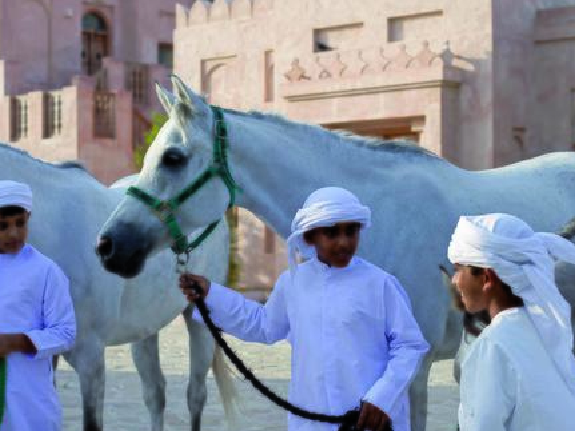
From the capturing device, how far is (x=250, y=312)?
151 inches

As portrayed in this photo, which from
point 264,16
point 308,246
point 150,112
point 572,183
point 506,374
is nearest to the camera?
point 506,374

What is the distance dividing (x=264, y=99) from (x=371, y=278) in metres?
19.9

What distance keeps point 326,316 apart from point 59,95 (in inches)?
963

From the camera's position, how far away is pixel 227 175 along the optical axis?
4.27 metres

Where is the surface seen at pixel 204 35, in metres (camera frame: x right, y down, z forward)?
(-1.89, -4.11, 24.67)

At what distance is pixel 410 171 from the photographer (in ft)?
15.7

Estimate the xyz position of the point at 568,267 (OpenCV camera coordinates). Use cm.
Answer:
(105, 19, 406)

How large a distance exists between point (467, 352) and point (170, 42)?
30202 mm

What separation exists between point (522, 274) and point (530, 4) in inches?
719

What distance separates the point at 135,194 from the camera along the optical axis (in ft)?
13.6

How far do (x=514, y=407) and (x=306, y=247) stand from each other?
4.02 feet

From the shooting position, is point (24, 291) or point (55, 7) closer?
point (24, 291)

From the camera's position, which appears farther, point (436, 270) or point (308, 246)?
point (436, 270)

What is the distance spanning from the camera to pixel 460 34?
783 inches

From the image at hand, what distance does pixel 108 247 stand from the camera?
4035 mm

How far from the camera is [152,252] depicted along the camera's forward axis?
4120mm

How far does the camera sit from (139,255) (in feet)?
13.3

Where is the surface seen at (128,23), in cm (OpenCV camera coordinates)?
(-464, -562, 3158)

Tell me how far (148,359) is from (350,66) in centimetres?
1432

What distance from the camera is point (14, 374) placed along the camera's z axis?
4.03 m

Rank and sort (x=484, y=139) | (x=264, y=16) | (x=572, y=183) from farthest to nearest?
(x=264, y=16) > (x=484, y=139) > (x=572, y=183)

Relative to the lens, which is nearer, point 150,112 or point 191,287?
point 191,287
